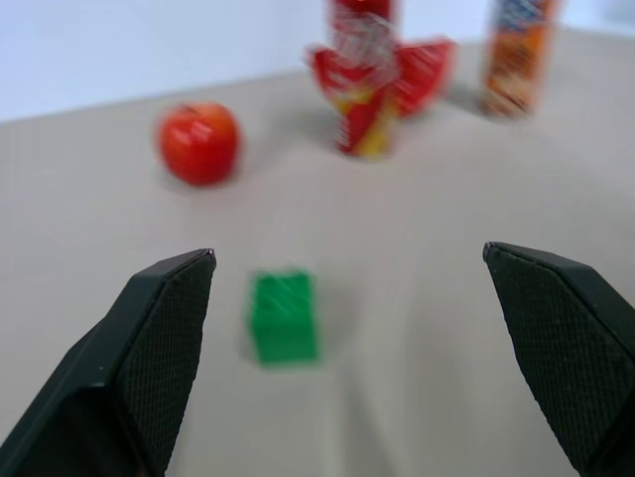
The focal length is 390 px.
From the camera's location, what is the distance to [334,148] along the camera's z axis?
1.330 ft

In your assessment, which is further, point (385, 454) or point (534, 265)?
point (385, 454)

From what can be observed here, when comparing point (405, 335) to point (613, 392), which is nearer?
point (613, 392)

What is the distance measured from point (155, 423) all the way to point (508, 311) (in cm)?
8.0

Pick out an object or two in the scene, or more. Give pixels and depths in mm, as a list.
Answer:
- green cube (286, 315): 184 mm

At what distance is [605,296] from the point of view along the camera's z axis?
68 millimetres

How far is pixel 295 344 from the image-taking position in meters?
0.193

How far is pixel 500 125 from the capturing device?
0.414 metres

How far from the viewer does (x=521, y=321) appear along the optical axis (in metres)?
0.087

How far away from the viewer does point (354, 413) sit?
183 mm

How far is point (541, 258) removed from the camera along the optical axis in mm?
83

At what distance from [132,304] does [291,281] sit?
13.3 centimetres

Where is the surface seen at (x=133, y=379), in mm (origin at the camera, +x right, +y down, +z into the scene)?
(-29, 22, 60)

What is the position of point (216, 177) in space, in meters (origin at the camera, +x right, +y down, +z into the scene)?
(-0.092, -0.057, 0.359)

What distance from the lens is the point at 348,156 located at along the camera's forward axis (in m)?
0.391

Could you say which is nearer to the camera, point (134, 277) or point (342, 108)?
point (134, 277)

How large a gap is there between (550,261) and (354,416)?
0.132 meters
